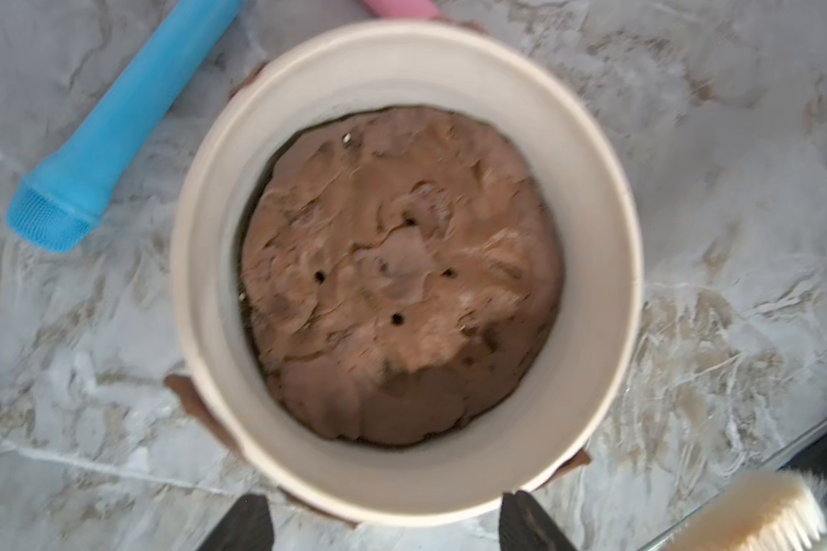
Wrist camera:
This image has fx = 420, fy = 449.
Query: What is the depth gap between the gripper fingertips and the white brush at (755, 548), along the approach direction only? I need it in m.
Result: Around 0.05 meters
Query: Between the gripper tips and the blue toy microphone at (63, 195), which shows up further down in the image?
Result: The gripper tips
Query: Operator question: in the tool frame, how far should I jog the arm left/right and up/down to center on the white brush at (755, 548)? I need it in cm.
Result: Right: 16 centimeters, then down: 9 centimeters
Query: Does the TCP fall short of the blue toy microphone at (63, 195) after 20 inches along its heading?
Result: No
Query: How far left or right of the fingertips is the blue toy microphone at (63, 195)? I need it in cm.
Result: Left: 21 centimeters
